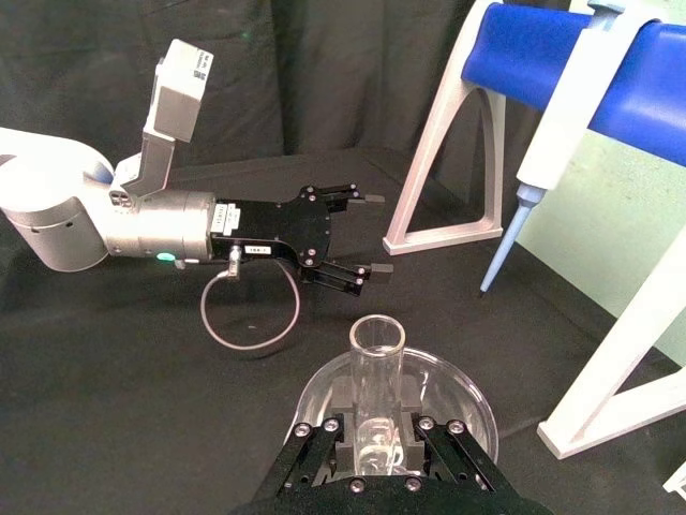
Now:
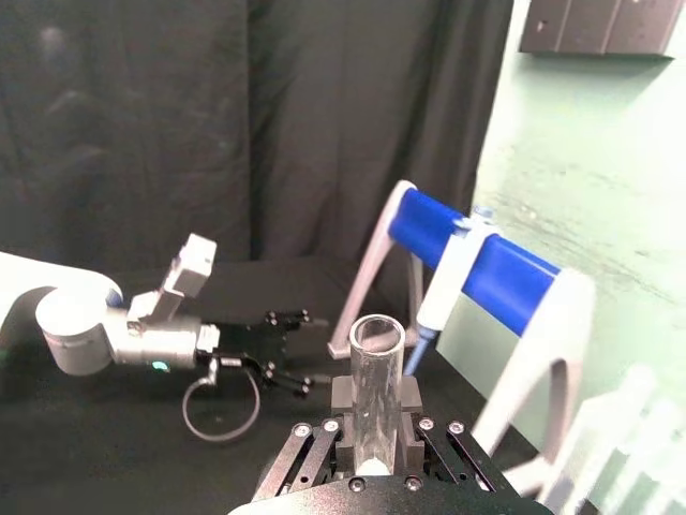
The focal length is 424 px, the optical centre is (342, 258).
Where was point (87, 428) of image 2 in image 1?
[94, 339]
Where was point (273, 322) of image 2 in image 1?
[312, 198]
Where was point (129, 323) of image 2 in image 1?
[112, 195]
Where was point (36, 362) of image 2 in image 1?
[40, 267]
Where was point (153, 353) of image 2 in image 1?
[154, 240]
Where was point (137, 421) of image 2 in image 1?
[153, 329]
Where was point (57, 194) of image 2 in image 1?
[48, 78]
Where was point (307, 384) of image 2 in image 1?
[360, 275]
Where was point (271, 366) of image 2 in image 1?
[312, 253]
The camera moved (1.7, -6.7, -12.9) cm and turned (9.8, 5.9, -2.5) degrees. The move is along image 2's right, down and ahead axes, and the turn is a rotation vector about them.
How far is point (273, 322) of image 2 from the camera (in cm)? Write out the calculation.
Match in image 1: (312, 198)
Lens distortion: small
With the camera's turn undone = (312, 198) rotated by (-9.8, -5.9, 2.5) degrees = (269, 268)
Disparity in y = 268 - 322 = -54 px
Pixels from centre = 268 - 258 = 10 px
Depth = (focal length * move down - pixels from centre * move ahead) / disparity = (424 * (-6.7) - 10 * (-12.9)) / (-54) = (-2840.8 - (-129)) / (-54) = -2711.8 / (-54) = 50.2 cm
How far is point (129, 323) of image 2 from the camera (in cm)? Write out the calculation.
Match in image 1: (112, 195)
Lens distortion: small
With the camera's turn undone = (112, 195) rotated by (-9.8, -5.9, 2.5) degrees = (57, 255)
Disparity in x = 57 - 129 = -72 px
Pixels from centre = 57 - 342 = -285 px
Depth = (focal length * move right - pixels from centre * move ahead) / disparity = (424 * 1.7 - (-285) * (-12.9)) / (-72) = (720.8 - 3676.5) / (-72) = -2955.7 / (-72) = 41.1 cm
